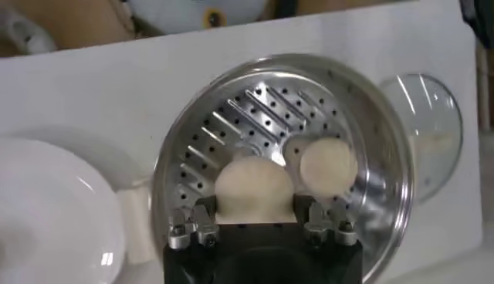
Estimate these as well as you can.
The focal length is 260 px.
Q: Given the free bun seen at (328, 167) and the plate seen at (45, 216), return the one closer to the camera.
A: free bun
